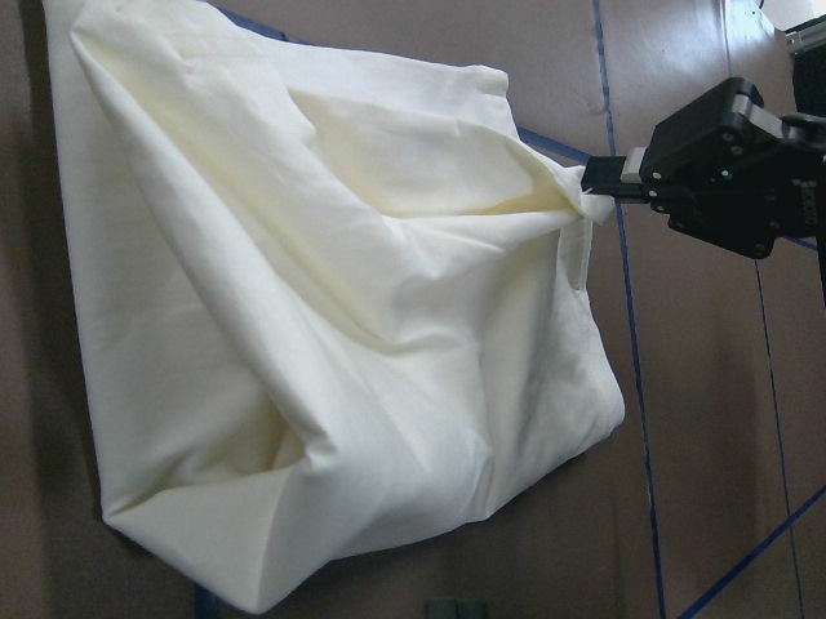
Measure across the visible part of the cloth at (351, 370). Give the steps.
Real size ~ 23.9 cm
Endpoints: (321, 47), (369, 549)
Size in pixels = sqrt((369 - 321)**2 + (549 - 47)**2) = 504 px
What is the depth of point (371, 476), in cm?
20.2
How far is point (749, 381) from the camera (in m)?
0.732
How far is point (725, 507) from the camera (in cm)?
62.7
